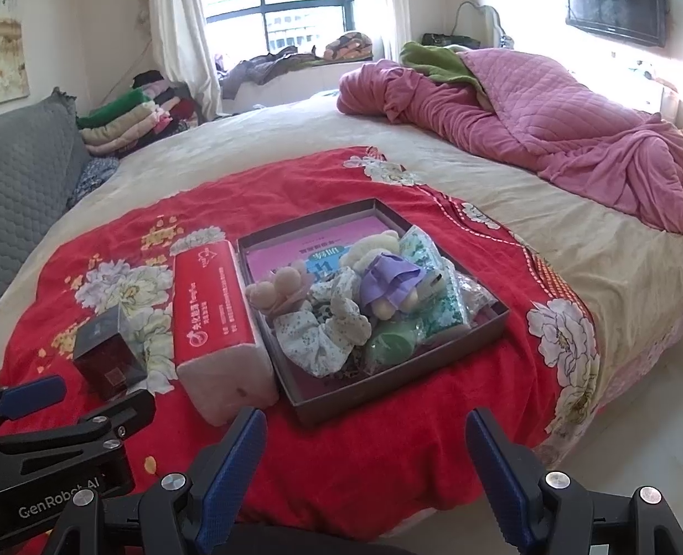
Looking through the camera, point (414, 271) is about 11 in away.
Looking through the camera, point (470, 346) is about 12 in away.
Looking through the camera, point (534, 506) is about 2 in away.
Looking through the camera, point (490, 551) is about 19 in away.
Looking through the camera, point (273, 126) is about 51 in away.
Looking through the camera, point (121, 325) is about 14 in away.
